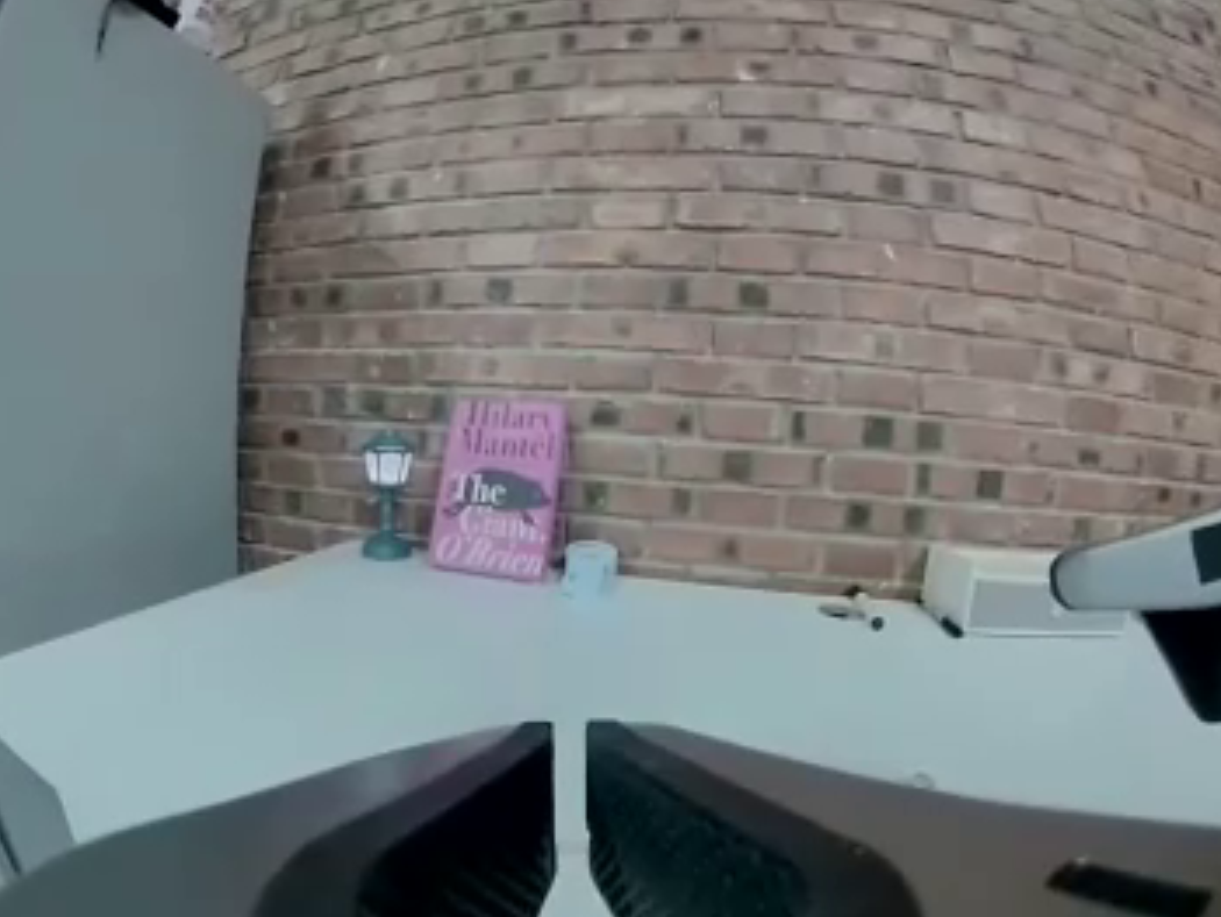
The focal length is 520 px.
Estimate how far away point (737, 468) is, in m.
0.701
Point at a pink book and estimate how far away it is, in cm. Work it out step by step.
Location: (504, 448)
Edges: (443, 476), (557, 493)
Apparent size = sqrt((557 - 443)^2 + (493 - 476)^2) = 115 px
True size ≈ 15.9 cm
Depth = focal length * true size / apparent size = 520 * 15.9 / 115 = 71.9 cm
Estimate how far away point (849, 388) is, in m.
0.661
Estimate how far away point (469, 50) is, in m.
0.720
